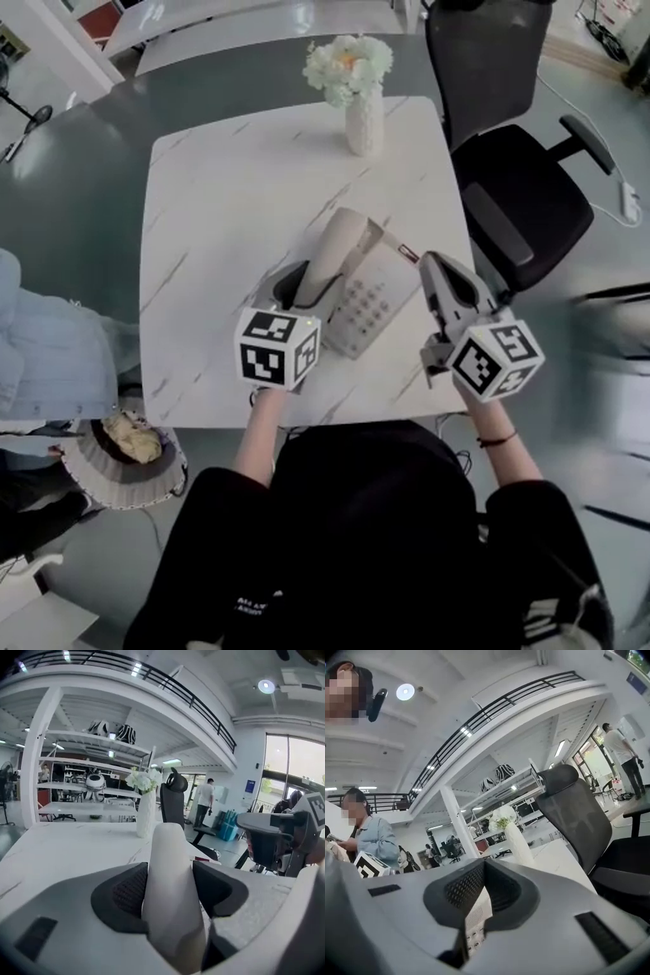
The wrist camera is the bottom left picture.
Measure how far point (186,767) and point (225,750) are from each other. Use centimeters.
272.2 cm
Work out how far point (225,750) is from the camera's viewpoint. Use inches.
88.6 in
